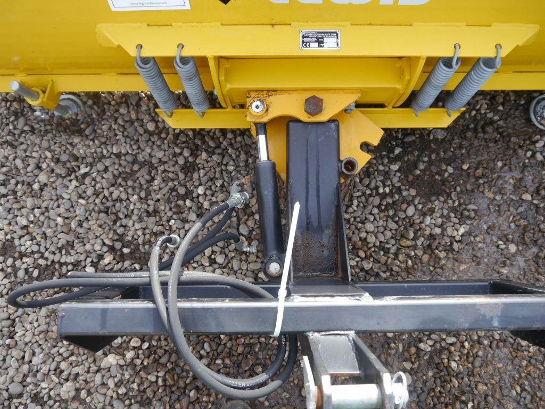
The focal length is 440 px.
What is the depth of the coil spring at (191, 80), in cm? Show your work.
Opposite edges: (177, 46), (204, 112)
Actual size ≈ 15.0 cm
Size in pixels = √((204 - 177)² + (112 - 46)²) = 71 px
Depth = focal length · actual size / size in pixels = 440 · 15.0 / 71 = 93.0 cm
